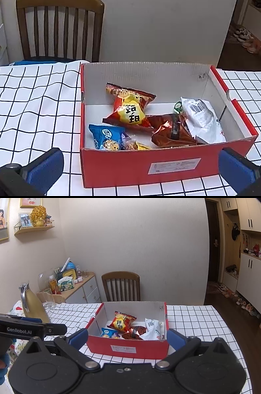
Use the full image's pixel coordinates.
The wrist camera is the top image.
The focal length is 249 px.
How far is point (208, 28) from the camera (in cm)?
139.7
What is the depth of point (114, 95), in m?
0.484
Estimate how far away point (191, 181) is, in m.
0.410
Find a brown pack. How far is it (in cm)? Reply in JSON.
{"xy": [170, 133], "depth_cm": 42.7}
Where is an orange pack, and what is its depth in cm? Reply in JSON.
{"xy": [130, 110], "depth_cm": 45.5}
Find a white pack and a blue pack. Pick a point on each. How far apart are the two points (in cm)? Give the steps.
White pack: pixel (202, 118), depth ≈ 45.9 cm
Blue pack: pixel (106, 137), depth ≈ 42.2 cm
Gap across the image ≈ 17.8 cm
Depth gap = 45.9 − 42.2 = 3.7 cm
Distance = √(gap across the image² + depth gap²) = √(17.8² + 3.7²) = 18.2 cm
